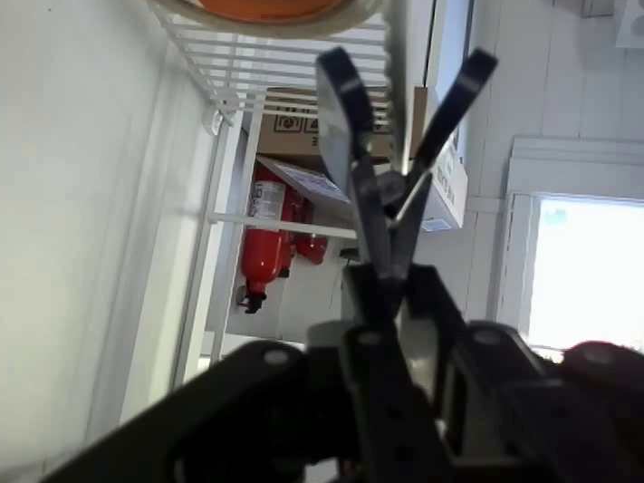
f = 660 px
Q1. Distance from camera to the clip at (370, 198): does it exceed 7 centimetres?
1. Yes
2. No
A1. 1

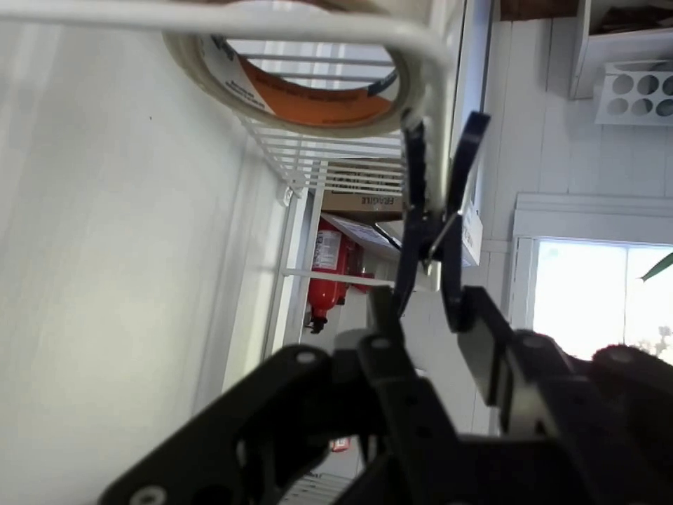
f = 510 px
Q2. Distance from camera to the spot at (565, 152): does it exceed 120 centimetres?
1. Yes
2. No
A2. 1

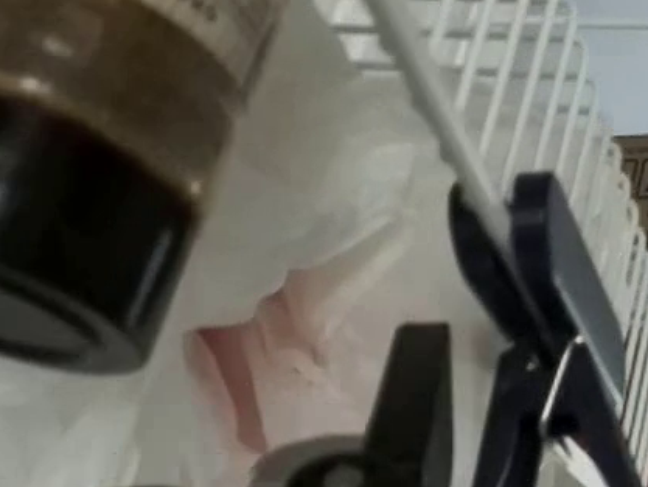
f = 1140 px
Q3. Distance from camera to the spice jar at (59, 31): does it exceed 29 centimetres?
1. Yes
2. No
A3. 2

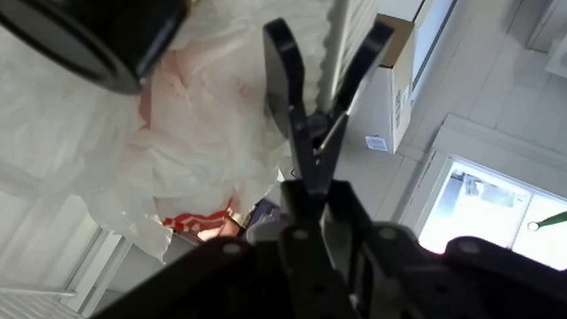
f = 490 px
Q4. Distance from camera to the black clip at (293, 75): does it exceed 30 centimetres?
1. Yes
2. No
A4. 2

